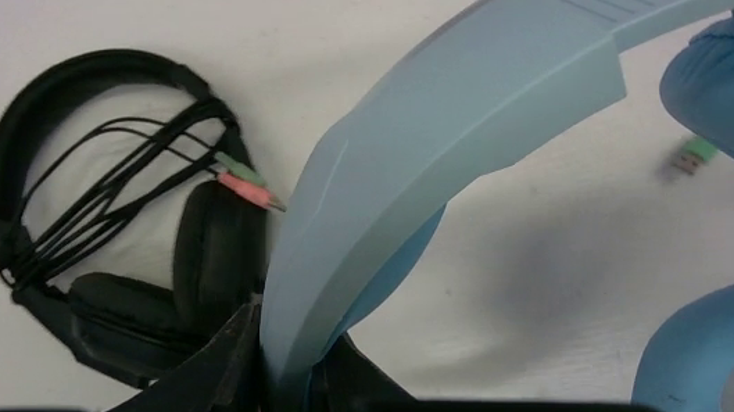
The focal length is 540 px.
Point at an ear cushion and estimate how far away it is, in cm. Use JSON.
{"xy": [218, 246], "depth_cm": 27.1}
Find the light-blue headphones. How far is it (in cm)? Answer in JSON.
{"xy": [523, 63], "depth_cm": 7.8}
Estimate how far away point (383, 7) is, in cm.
32.6
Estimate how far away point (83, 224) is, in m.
0.332
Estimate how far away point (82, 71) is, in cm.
31.7
